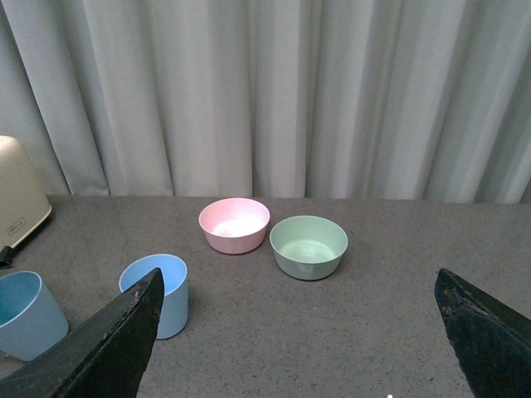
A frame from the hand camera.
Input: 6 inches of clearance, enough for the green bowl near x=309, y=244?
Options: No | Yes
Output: Yes
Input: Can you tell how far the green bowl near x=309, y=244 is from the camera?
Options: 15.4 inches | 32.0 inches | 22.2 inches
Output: 22.2 inches
